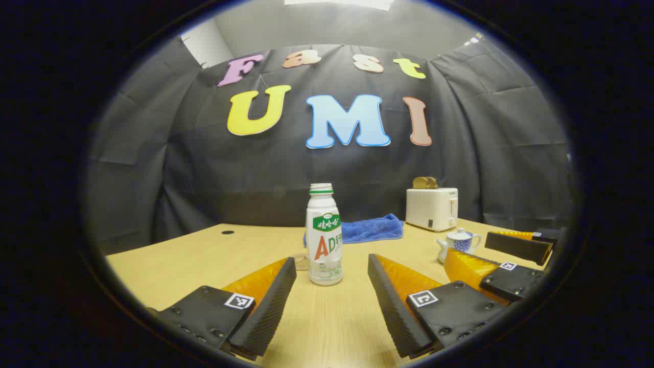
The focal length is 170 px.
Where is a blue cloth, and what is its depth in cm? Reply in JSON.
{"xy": [375, 229], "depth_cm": 53.5}
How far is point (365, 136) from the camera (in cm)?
66.7
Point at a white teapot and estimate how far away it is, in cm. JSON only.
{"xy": [460, 238], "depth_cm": 24.0}
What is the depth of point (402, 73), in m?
0.670
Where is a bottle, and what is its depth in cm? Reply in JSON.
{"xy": [323, 217], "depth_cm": 24.8}
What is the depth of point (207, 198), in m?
0.663
